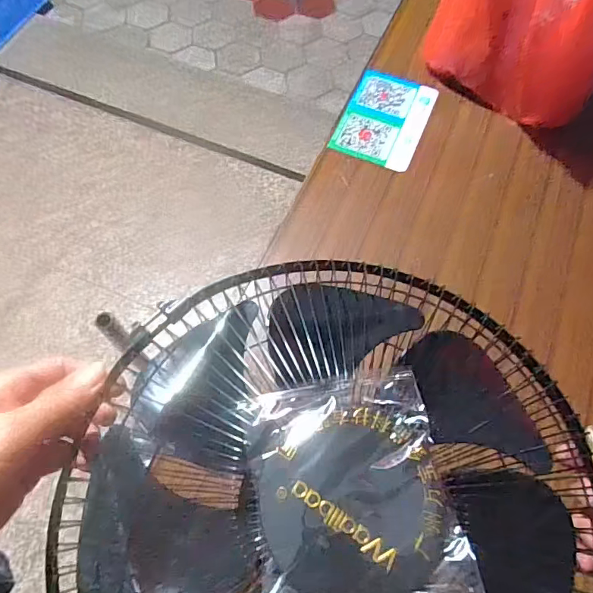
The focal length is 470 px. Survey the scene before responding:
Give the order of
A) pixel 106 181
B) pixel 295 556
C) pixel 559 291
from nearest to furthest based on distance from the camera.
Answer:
pixel 295 556
pixel 559 291
pixel 106 181

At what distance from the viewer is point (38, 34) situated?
166.7cm

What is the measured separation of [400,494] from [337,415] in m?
0.05

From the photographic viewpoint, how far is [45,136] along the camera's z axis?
1542 millimetres

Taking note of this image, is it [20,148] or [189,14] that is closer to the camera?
[20,148]

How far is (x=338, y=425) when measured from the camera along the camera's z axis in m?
0.25

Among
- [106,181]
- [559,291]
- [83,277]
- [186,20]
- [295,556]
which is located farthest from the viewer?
[186,20]

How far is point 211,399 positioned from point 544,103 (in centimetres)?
62.8

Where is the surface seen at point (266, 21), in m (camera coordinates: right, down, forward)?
(-0.114, -1.046, 1.787)

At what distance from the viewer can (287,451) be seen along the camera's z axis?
243 mm

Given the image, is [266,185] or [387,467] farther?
[266,185]

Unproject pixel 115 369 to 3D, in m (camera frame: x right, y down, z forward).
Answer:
(-0.120, 0.049, 0.313)

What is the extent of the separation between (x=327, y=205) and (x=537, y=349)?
312 millimetres

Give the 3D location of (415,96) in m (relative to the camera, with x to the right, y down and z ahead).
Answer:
(0.180, -0.302, 0.709)

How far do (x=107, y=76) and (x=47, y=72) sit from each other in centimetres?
19.8

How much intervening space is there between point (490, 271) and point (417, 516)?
16.78 inches

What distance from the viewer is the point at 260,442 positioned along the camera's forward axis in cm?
24.8

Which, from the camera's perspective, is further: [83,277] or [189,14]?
[189,14]

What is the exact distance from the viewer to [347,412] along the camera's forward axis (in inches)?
9.99

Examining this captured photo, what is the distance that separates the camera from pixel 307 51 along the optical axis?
5.610 feet

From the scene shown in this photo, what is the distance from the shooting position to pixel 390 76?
729 millimetres

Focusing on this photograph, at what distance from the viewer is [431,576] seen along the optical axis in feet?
0.73

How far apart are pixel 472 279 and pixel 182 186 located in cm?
114.1
